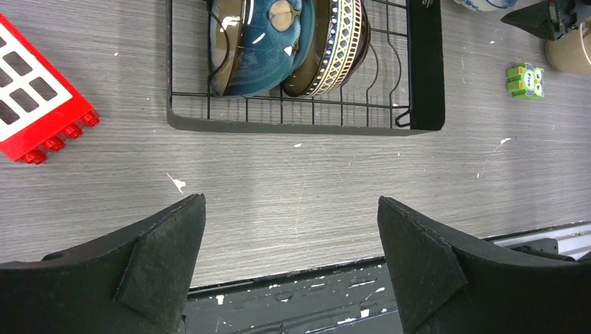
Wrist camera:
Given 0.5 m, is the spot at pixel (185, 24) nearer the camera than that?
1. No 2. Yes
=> 2
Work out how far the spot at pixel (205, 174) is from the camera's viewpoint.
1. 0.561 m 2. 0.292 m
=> 2
